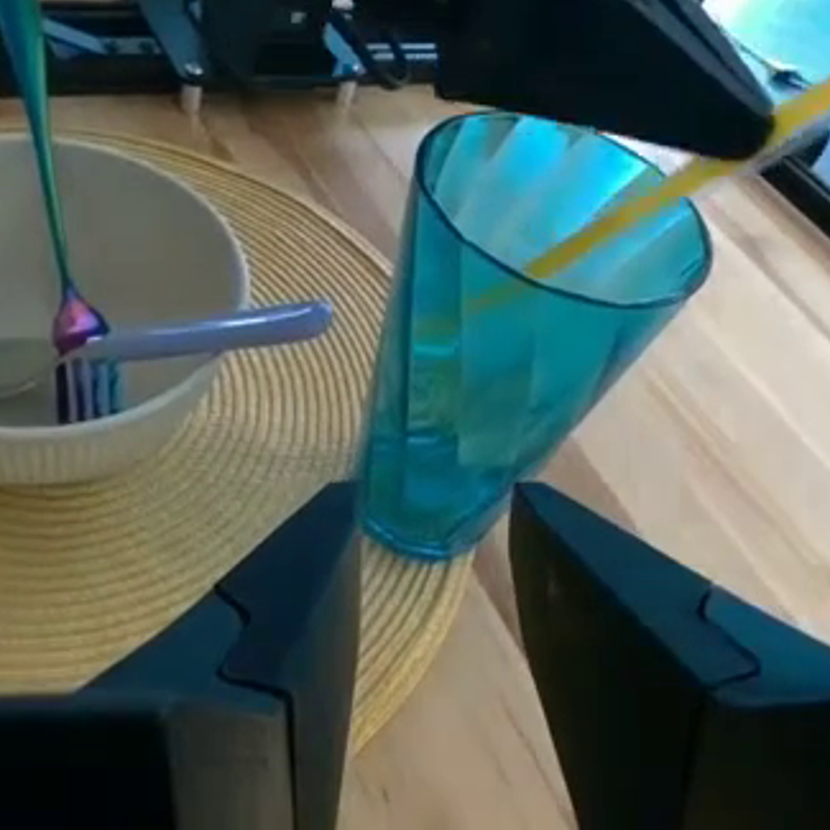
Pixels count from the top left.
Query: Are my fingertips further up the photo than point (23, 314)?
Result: no
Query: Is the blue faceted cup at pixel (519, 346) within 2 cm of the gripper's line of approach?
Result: no
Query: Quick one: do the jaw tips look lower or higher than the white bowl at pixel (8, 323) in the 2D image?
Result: lower
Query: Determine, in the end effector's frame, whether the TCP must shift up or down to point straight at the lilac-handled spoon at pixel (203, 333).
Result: down
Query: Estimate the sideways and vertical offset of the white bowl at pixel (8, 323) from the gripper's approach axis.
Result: left 16.5 cm and down 4.9 cm
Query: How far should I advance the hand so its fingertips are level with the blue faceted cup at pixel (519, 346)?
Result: 11.9 cm
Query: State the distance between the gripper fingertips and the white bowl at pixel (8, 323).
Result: 29.8 cm
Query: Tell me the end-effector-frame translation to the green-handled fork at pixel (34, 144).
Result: left 14.3 cm, up 2.5 cm and forward 24.2 cm
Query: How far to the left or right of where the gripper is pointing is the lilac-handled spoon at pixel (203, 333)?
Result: left 6.5 cm
